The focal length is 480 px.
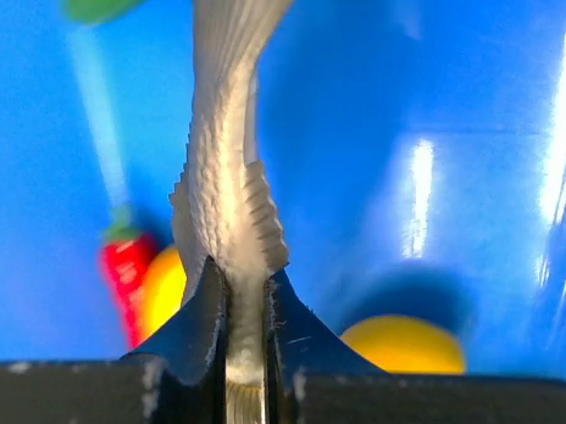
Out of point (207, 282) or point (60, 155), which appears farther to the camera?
point (60, 155)

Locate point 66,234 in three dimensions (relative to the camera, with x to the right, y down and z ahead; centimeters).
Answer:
(-12.5, 1.2, 25.8)

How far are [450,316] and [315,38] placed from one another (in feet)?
0.472

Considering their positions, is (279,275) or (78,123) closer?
(279,275)

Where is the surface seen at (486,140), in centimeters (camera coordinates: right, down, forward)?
(8.2, -2.9, 19.7)

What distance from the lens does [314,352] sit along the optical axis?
0.252 feet

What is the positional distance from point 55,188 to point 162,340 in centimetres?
19.7

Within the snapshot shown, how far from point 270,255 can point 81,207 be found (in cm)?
18.3

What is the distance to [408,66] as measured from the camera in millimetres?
198

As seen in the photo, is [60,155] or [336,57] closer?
[336,57]

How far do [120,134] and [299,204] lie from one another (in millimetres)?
112

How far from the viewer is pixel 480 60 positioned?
0.615ft

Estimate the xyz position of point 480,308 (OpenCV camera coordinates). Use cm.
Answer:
(9.1, 4.5, 22.3)

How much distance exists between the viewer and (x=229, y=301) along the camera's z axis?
11.8 cm

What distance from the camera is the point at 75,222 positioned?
10.33 inches

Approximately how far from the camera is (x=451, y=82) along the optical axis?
0.194 m

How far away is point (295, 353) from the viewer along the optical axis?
76mm

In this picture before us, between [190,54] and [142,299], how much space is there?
13.7cm

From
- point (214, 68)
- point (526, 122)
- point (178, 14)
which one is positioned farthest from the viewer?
point (178, 14)

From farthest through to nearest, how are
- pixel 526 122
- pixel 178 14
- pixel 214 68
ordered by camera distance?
pixel 178 14
pixel 526 122
pixel 214 68

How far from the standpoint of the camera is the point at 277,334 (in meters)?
0.087

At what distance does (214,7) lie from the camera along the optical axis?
107 millimetres

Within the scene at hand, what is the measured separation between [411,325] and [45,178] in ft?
0.658
